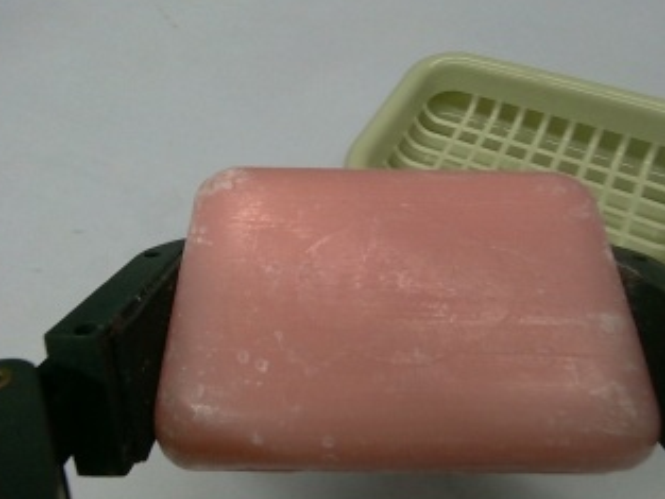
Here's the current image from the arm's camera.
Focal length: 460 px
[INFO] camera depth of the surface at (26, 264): 20.0 cm.
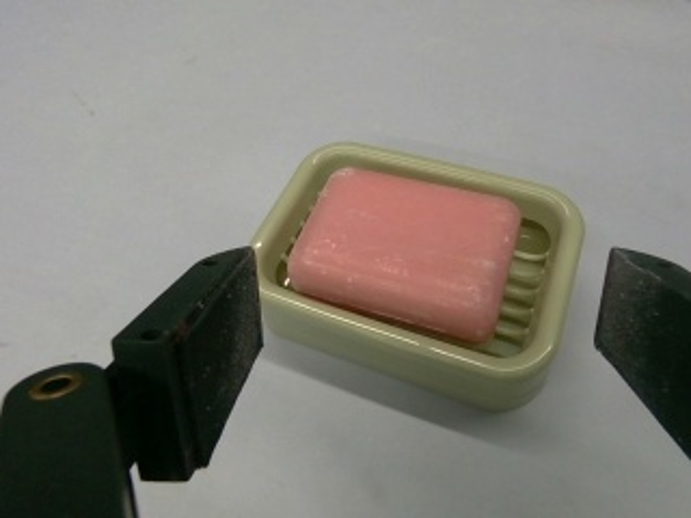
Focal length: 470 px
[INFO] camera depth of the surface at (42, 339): 22.4 cm.
